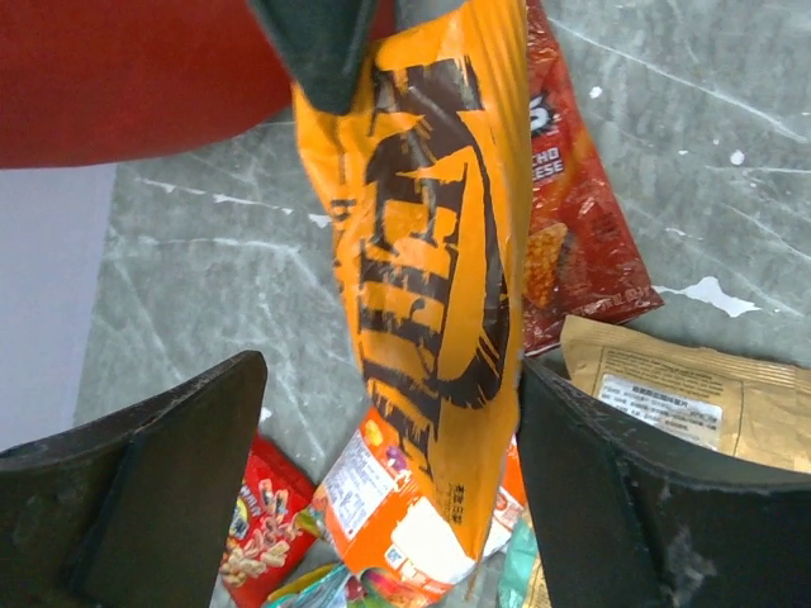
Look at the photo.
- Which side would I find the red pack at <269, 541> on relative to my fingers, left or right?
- left
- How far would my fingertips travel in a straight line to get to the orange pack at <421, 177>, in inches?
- 2.2 in
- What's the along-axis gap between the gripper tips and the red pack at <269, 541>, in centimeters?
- 3.1 cm
